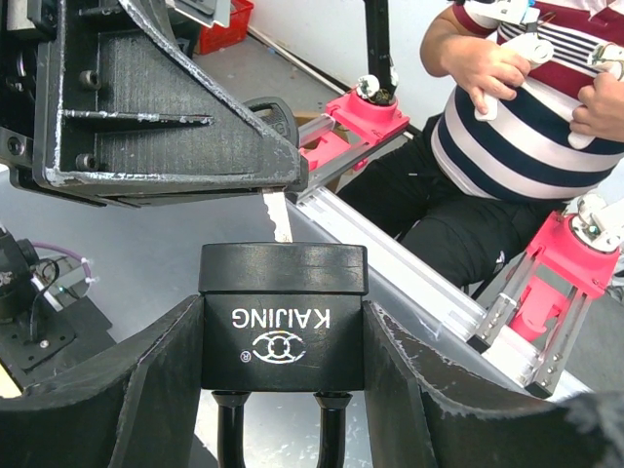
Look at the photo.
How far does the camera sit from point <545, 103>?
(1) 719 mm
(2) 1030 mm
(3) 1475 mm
1
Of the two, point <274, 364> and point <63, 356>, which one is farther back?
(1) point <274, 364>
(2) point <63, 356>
2
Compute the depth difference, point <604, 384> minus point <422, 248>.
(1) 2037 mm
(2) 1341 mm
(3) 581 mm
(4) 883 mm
4
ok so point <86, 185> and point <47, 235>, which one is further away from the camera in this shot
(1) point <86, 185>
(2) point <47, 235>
2
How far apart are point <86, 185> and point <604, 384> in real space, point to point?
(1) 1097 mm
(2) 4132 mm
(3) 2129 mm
3
